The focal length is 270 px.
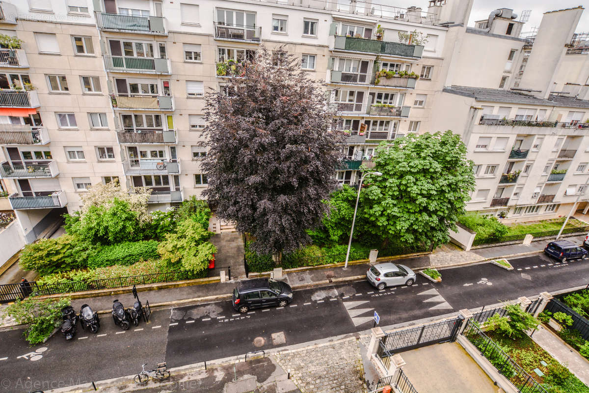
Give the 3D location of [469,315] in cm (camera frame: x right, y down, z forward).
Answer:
(824, 558, 1286)

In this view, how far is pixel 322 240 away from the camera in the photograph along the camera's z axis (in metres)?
22.9

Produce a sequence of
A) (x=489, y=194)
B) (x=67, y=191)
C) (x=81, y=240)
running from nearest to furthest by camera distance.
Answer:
(x=81, y=240), (x=67, y=191), (x=489, y=194)

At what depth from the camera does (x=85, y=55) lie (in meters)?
20.3

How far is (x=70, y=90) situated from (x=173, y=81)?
7536 millimetres

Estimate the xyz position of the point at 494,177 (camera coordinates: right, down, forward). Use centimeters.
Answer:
(2016, -195, 2752)

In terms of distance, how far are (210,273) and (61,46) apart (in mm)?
19604

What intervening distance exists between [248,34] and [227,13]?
206 centimetres

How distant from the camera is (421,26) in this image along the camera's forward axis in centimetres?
2552

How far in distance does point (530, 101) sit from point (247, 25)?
26888mm

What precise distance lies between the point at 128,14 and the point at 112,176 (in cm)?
1277

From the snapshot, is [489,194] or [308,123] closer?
[308,123]

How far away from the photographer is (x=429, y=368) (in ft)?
38.6

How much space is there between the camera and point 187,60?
2203cm

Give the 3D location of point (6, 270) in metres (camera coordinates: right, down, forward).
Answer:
(-20.58, 5.32, 19.52)

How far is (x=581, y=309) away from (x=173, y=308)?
85.1 ft

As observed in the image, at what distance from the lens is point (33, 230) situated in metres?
23.0

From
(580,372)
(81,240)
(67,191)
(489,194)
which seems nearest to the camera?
(580,372)

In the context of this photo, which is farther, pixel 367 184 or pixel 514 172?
pixel 514 172

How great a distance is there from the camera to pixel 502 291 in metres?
20.5

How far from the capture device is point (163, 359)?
13.9 meters

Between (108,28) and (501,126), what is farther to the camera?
(501,126)

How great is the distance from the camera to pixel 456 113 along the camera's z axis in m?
25.8
